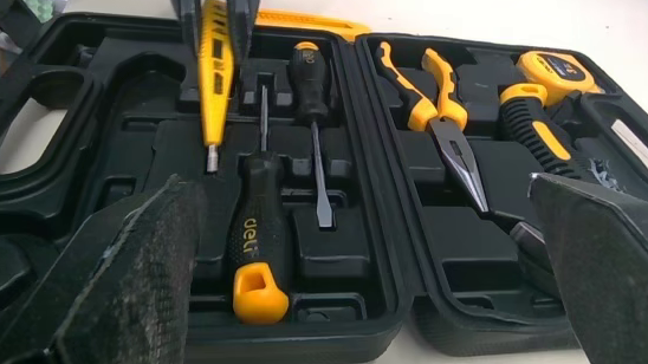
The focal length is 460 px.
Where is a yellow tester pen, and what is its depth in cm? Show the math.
Pixel: (214, 57)
Opposite edges: (199, 85), (231, 85)
Size in pixels = 231 - 199 = 32 px
Physical size ~ 1.7 cm
Depth = focal length * physical size / size in pixels = 460 * 1.7 / 32 = 24.4 cm
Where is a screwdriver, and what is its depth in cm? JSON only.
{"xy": [306, 64], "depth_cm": 28.8}
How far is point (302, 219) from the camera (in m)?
0.20
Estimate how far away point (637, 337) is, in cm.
6.5
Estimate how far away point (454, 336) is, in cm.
16.9
